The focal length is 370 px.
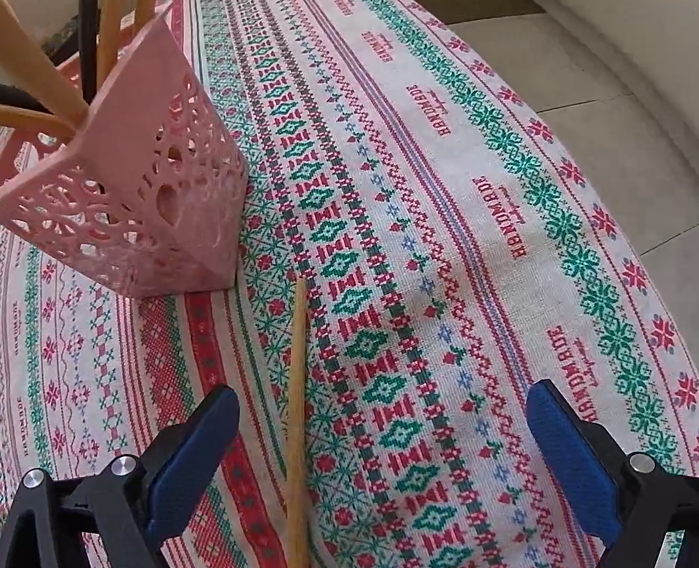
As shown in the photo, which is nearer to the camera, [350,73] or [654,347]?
[654,347]

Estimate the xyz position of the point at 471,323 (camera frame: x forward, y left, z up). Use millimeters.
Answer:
(133, -46, -15)

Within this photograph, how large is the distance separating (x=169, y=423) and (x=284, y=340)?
7.0cm

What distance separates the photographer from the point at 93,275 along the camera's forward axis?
14.1 cm

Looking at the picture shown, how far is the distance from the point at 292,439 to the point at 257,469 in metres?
0.02

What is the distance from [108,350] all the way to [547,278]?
21.4 cm

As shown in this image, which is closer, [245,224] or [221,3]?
[245,224]

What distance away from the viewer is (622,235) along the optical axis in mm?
133

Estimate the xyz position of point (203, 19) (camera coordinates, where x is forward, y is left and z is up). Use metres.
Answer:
(0.259, 0.142, 0.243)

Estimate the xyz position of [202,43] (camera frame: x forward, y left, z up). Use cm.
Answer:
(24.0, 12.6, 19.6)

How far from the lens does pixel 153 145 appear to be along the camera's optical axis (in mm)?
100

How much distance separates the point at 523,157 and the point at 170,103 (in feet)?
0.49

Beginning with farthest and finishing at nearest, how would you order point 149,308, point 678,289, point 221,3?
point 678,289
point 221,3
point 149,308

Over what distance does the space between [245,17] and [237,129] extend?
14.6 cm

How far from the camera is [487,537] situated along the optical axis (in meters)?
0.10

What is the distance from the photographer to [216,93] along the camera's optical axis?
0.694 feet

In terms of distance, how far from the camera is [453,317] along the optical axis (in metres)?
0.14

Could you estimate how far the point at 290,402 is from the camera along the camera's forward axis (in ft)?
0.44

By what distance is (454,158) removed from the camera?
0.520 feet

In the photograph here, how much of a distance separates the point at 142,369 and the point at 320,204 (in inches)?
4.64

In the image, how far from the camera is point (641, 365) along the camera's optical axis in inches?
4.39

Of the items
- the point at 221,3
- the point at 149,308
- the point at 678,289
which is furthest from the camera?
the point at 678,289

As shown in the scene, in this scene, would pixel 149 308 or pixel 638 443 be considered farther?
pixel 149 308
